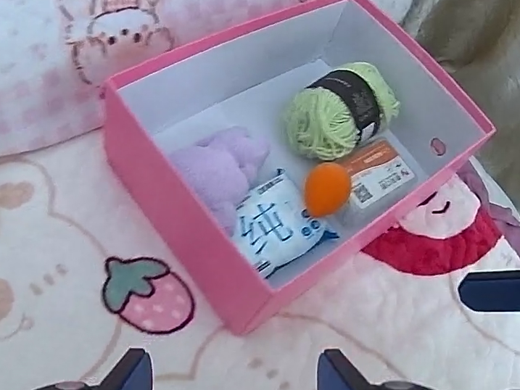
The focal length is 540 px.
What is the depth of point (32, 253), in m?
0.427
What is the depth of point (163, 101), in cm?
46.2
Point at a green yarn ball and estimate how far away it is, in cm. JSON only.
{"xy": [318, 122], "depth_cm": 46.4}
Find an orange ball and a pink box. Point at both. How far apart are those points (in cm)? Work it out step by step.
Orange ball: at (326, 185), depth: about 44.9 cm
Pink box: at (242, 73), depth: about 51.3 cm
Offset across the image: about 13.4 cm
Depth offset = 51.3 - 44.9 = 6.4 cm
Straight-line distance = sqrt(offset across the image^2 + depth offset^2) = sqrt(13.4^2 + 6.4^2) = 14.8 cm
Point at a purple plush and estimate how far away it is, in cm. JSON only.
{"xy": [222, 165], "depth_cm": 45.4}
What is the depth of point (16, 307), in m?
0.405
